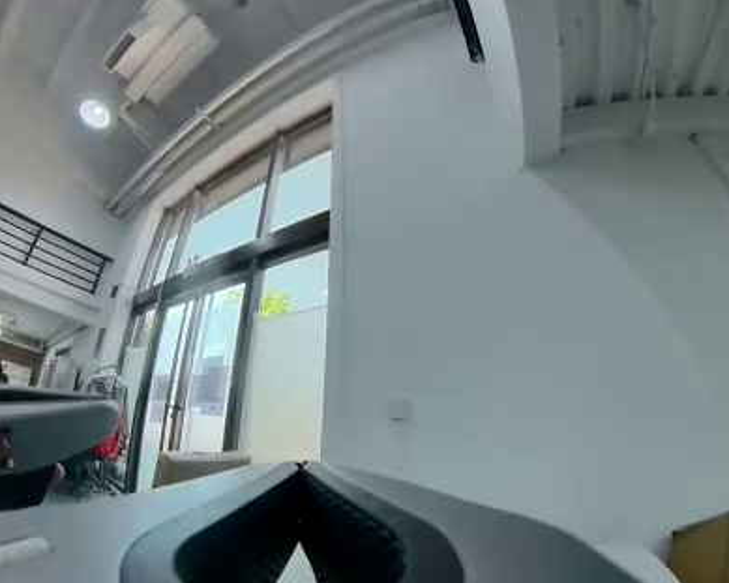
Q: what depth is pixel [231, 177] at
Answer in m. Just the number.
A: 3.701
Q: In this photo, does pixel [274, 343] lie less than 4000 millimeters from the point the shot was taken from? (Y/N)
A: Y.
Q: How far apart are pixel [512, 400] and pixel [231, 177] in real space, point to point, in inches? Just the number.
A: 165.3
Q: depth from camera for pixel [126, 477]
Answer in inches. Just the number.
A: 76.4
